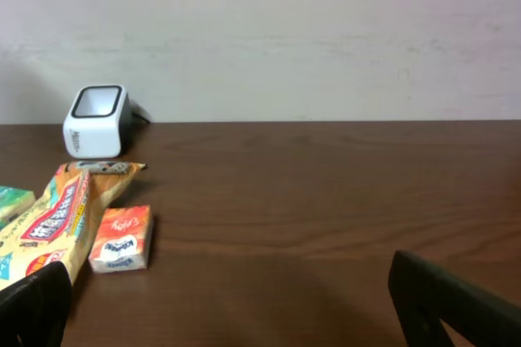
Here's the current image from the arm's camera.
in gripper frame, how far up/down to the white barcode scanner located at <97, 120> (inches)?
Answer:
down: 2.2
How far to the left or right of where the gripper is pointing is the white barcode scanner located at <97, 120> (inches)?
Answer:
left: 7.6
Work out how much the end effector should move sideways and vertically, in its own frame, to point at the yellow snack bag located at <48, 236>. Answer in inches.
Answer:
left: 6.7; down: 4.3
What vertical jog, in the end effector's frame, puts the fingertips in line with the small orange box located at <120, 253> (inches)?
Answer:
down: 4.6
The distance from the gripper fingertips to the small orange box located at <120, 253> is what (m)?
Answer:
0.219
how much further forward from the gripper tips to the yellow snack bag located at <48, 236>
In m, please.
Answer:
0.175
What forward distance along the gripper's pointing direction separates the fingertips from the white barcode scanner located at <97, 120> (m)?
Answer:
0.392
